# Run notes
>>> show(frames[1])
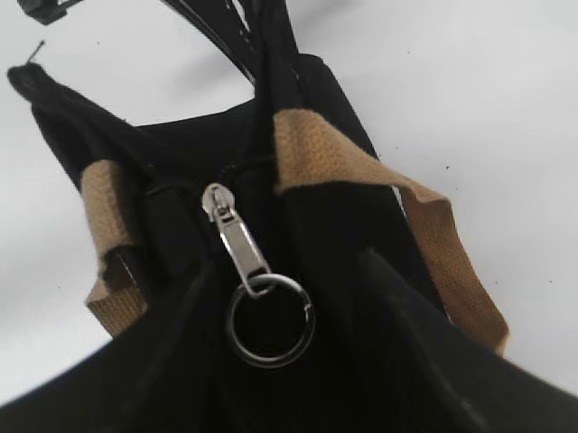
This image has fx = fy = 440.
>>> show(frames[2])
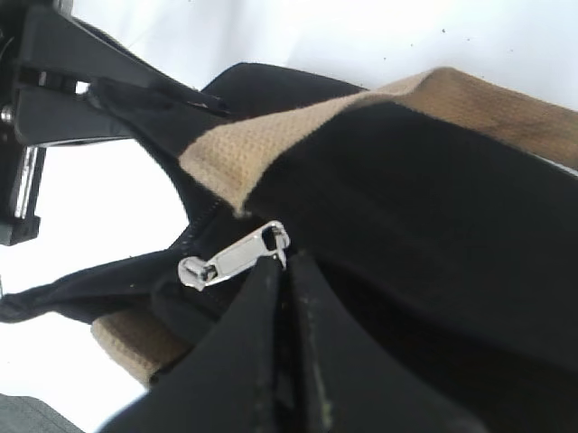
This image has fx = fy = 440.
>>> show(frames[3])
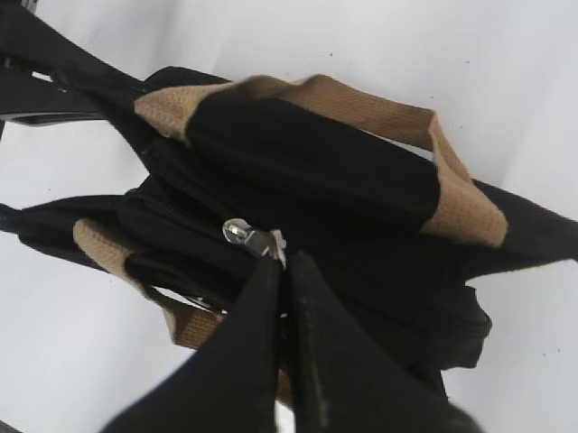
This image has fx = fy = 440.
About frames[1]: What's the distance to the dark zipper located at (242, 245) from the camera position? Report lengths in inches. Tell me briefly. That's 4.5 inches.
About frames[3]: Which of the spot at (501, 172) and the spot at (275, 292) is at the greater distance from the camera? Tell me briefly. Farther: the spot at (501, 172)
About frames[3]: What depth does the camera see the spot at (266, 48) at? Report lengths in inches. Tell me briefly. The depth is 14.1 inches.
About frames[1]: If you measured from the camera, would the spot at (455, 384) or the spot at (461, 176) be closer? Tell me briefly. The closer one is the spot at (455, 384).
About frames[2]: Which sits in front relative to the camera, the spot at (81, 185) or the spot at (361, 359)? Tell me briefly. Going with the spot at (361, 359).
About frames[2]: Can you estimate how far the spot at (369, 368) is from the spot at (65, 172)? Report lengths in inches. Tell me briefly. That's roughly 14.9 inches.
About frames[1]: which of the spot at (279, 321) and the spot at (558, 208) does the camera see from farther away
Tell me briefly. The spot at (558, 208) sits farther back.
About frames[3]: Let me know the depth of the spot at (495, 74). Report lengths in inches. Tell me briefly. The spot at (495, 74) sits about 13.0 inches away.
